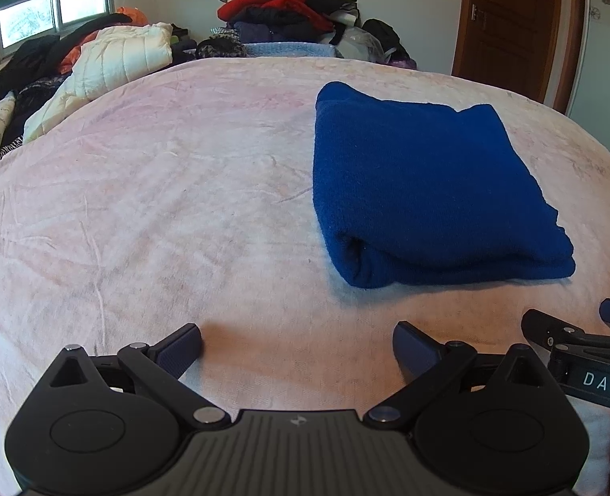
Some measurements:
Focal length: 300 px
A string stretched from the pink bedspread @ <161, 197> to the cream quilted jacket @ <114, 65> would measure six hundred fifty-six millimetres.
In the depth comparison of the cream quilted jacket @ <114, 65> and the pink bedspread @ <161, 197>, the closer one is the pink bedspread.
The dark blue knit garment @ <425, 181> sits one hundred seventy-three millimetres from the camera.
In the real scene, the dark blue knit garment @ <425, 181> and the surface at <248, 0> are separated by one thousand seven hundred ninety-one millimetres, point to point.
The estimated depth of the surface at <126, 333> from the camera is one hundred twenty-nine millimetres.
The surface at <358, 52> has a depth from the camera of one thousand five hundred sixty-three millimetres.
